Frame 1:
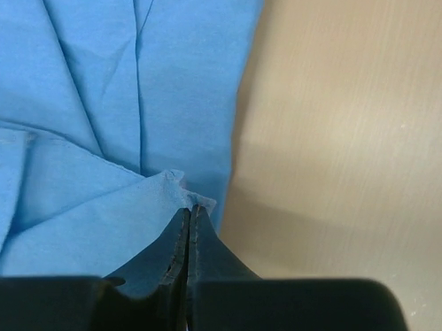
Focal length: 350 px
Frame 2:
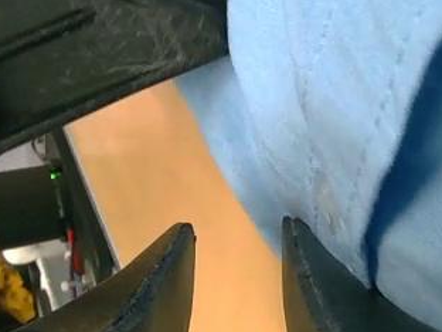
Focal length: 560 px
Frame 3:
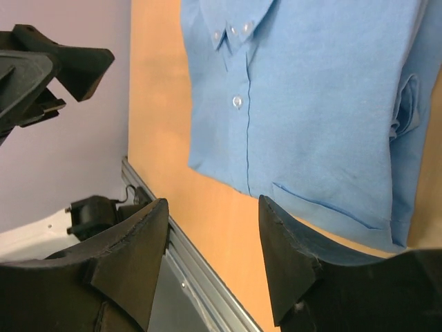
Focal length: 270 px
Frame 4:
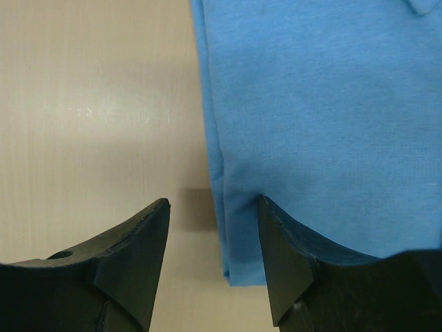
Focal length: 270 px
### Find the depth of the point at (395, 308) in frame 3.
about 0.037 m

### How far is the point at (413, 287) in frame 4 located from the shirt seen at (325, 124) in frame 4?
about 0.131 m

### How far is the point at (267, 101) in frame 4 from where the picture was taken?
about 0.152 m

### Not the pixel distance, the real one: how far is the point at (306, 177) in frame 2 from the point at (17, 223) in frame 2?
about 0.351 m

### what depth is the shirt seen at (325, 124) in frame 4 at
about 0.153 m

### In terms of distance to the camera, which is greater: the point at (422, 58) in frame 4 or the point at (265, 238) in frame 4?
the point at (422, 58) in frame 4

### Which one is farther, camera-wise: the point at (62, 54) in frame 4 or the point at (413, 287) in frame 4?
the point at (62, 54) in frame 4

